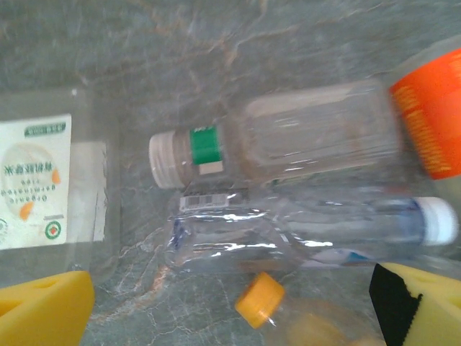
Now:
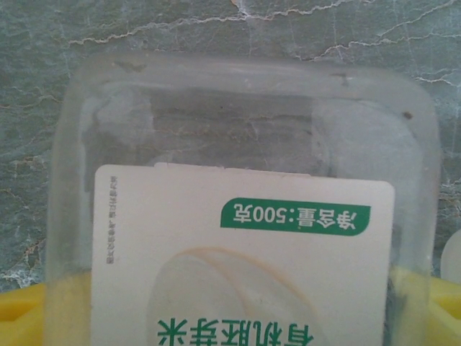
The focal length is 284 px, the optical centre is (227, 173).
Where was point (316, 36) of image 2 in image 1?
[114, 86]
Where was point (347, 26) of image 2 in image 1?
[127, 80]
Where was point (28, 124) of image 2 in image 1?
out of view
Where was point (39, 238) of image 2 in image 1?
out of view
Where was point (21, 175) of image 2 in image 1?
out of view
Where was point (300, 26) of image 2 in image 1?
[107, 83]
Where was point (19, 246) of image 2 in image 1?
out of view
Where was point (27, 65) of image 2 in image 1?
out of view
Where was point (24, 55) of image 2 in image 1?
out of view
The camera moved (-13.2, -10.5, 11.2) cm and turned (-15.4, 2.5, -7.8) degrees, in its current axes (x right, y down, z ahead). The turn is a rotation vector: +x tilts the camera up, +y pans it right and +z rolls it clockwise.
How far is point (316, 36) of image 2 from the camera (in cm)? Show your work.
Same point in image 1: (114, 86)
Lens distortion: small
Corrected for the turn = (114, 86) rotated by (15.4, -2.5, 7.8) degrees = (103, -29)
Shift in x = 103 - 316 = -213 px
Pixels from centre = 103 - 227 = -124 px
Depth = (focal length · move right - pixels from centre · move ahead) / shift = (284 · (-13.2) - (-124) · 11.2) / (-213) = (-3748.8 - (-1388.8)) / (-213) = -2360 / (-213) = 11.1 cm
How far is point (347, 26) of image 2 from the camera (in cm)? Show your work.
Same point in image 1: (127, 80)
Lens distortion: small
Corrected for the turn = (127, 80) rotated by (15.4, -2.5, 7.8) degrees = (118, -35)
Shift in x = 118 - 347 = -229 px
Pixels from centre = 118 - 227 = -109 px
Depth = (focal length · move right - pixels from centre · move ahead) / shift = (284 · (-13.2) - (-109) · 11.2) / (-229) = (-3748.8 - (-1220.8)) / (-229) = -2528 / (-229) = 11.0 cm
